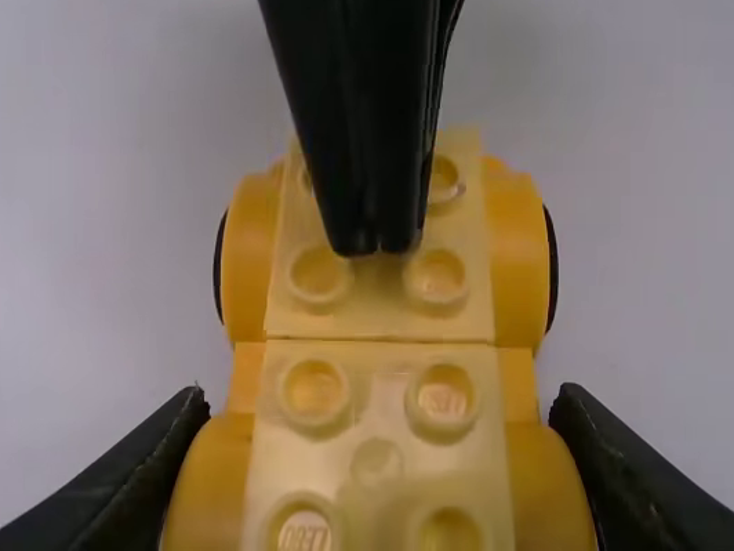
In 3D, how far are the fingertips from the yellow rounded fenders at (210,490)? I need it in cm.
3.4 cm
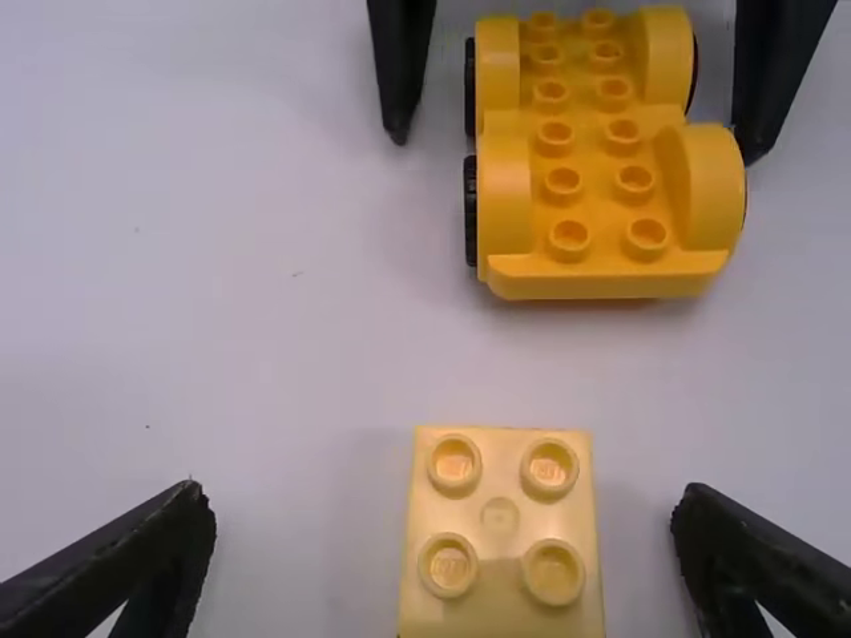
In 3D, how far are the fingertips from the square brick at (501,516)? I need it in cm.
1.4 cm
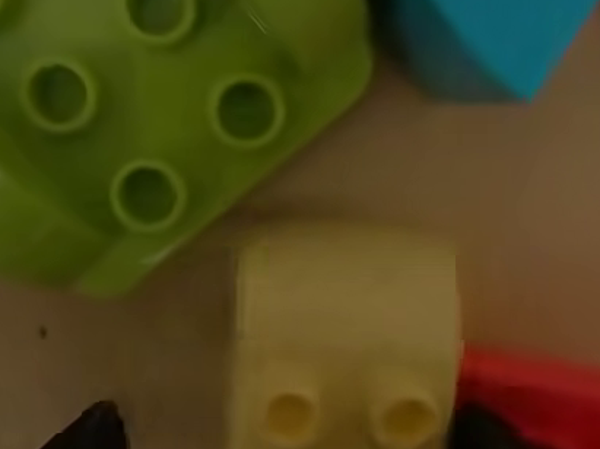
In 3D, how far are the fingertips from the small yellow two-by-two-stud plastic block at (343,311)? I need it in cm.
2.9 cm
